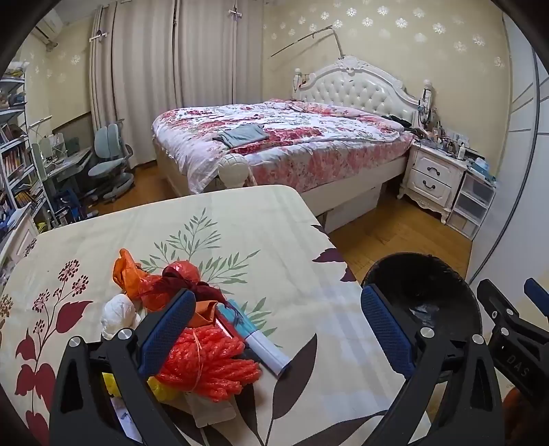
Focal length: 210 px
Query: How much farther from the viewer is the point at 361,383 than the point at 144,355 (cm)? No need to be exact. Return JSON.
Result: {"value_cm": 9}
Query: depth from camera for the point at 339,166
(in cm) No need to be exact. Return JSON.
Result: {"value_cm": 95}
Query: distance from camera to the point at 172,89 (cm)? No need to be exact. Return JSON.
Result: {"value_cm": 202}
Query: Depth to the point at 301,207, please. (in cm) No need to be exact. Return JSON.
Result: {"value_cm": 38}
Query: Camera distance of the point at 439,297 (cm)? No need to be exact. Return JSON.
Result: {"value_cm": 34}
Query: please estimate depth for the point at 199,113
(in cm) No need to be exact. Return JSON.
Result: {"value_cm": 166}
